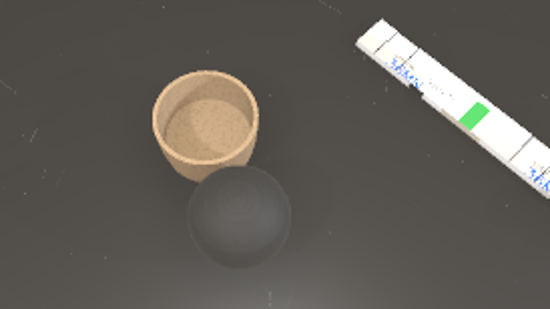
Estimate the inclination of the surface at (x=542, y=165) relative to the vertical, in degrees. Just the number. 90
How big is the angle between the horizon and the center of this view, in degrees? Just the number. 65
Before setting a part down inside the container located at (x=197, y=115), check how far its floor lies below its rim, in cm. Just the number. 3.1
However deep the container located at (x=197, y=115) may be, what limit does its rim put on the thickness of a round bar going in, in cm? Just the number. 6.6
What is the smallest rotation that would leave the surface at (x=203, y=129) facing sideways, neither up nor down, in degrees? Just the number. 90
